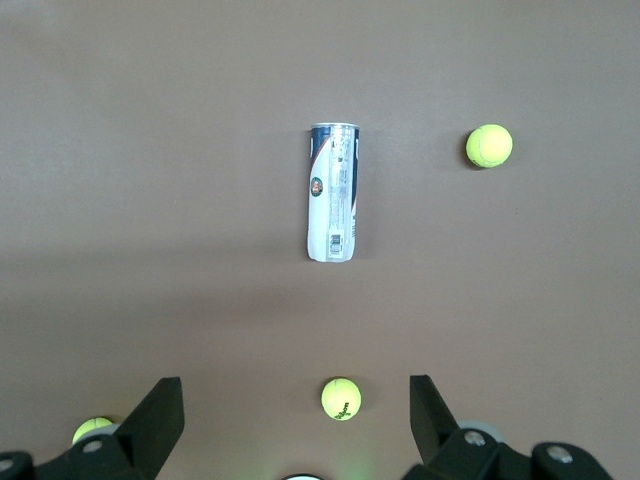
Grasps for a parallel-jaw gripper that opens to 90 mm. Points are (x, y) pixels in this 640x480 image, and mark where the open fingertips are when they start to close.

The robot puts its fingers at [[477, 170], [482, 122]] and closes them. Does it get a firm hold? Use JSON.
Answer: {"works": true}

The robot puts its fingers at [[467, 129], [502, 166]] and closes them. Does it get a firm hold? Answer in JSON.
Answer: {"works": true}

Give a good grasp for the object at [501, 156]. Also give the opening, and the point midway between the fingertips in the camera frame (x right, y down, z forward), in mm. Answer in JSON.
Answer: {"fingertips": [[482, 119], [489, 172]], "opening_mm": 85, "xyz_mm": [263, -152, 618]}

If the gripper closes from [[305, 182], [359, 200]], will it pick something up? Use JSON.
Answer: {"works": true}

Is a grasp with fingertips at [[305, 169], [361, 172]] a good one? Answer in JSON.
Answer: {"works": true}

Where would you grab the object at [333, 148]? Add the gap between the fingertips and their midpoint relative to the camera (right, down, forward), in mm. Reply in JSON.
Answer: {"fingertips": [[304, 193], [361, 195]], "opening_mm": 90, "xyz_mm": [17, -75, 615]}

